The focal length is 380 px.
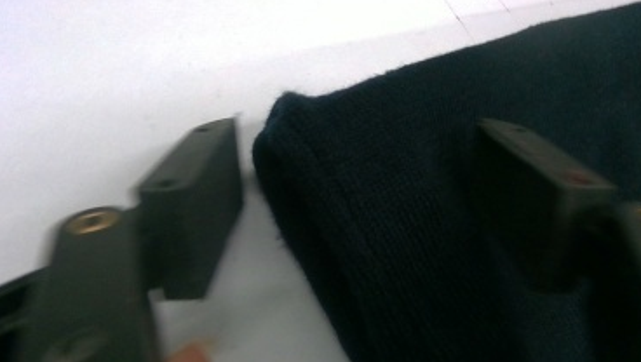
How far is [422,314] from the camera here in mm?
89

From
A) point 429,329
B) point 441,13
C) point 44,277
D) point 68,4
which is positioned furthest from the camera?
point 441,13

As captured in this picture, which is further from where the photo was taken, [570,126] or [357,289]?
[570,126]

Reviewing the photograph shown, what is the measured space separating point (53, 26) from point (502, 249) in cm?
14.4

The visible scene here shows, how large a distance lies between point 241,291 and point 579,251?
74 millimetres

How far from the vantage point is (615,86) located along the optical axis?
0.137m

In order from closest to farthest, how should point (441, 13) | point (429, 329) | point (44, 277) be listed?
point (44, 277), point (429, 329), point (441, 13)

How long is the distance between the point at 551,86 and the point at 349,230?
9.6 cm

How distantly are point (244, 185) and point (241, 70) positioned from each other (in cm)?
4.3

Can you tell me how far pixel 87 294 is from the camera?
5.6cm

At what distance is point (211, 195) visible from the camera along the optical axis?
0.081 m

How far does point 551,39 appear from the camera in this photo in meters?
0.137

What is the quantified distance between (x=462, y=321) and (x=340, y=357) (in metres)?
0.030

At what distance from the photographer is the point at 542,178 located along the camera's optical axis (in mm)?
76

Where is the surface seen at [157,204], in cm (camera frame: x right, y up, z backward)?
(-2.9, -0.4, -6.9)

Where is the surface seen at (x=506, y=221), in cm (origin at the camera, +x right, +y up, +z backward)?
(4.5, -1.0, -8.9)

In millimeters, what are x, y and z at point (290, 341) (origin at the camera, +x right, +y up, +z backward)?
(-7, -39, -93)

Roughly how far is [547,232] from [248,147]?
74mm

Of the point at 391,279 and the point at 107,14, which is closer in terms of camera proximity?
the point at 391,279

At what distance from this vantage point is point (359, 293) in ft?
0.293

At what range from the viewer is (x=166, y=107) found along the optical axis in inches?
4.39

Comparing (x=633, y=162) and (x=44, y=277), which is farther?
(x=633, y=162)

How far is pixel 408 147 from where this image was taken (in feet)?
0.336
